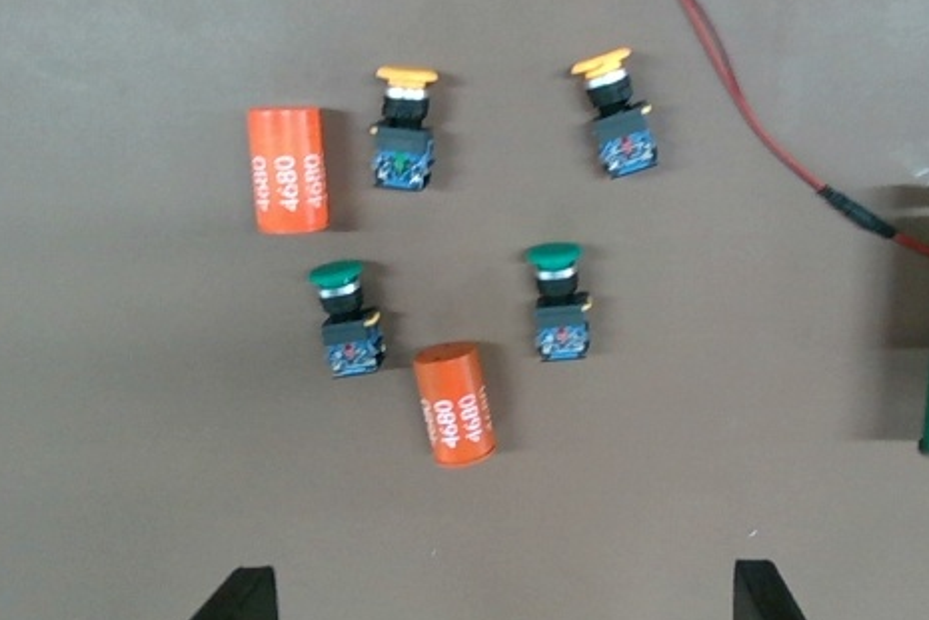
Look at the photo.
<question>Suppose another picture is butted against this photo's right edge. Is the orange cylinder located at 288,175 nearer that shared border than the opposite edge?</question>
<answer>no</answer>
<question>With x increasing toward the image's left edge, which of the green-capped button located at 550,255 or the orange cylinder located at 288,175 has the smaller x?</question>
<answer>the green-capped button</answer>
